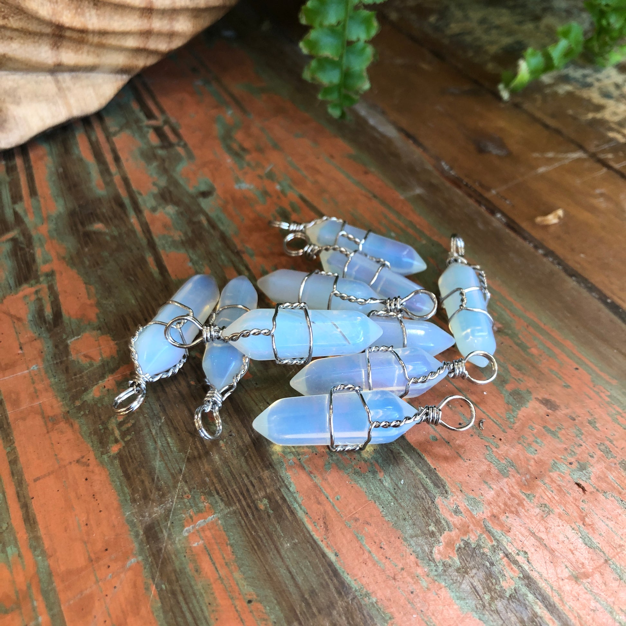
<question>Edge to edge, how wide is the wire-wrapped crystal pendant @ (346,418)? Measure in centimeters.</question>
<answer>1.2</answer>
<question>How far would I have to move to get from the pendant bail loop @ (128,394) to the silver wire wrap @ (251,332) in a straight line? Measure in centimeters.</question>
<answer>2.6</answer>
